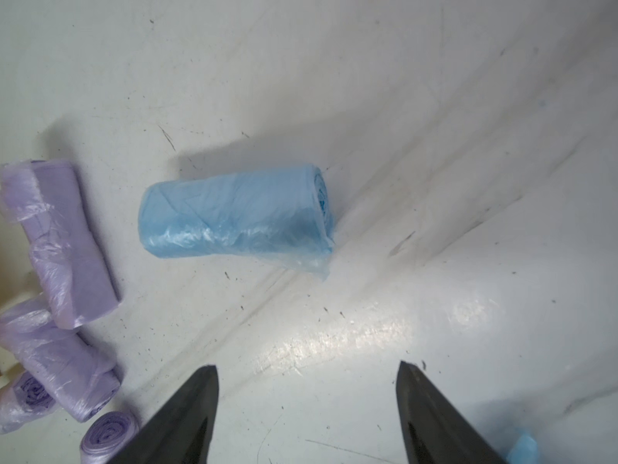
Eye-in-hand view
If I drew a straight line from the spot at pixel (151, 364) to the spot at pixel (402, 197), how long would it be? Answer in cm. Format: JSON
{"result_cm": 21}

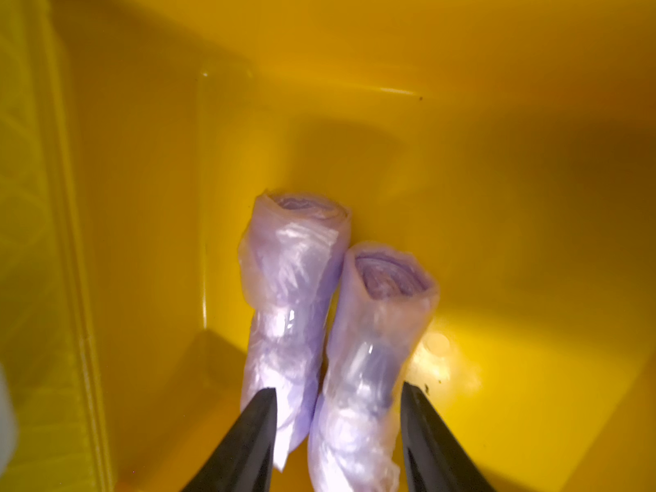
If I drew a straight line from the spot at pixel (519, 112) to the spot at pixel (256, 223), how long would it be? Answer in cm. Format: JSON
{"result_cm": 9}

